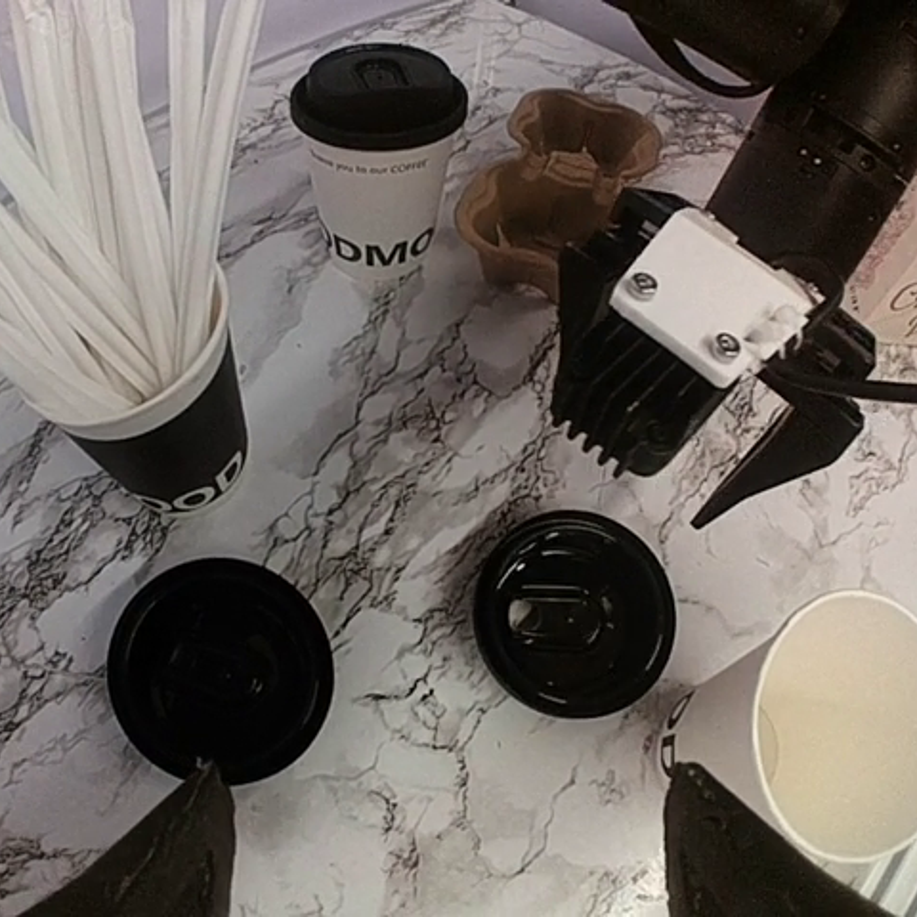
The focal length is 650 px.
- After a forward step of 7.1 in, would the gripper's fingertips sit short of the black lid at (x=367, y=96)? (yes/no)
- yes
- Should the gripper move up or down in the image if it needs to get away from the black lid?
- down
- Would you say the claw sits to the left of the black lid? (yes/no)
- no
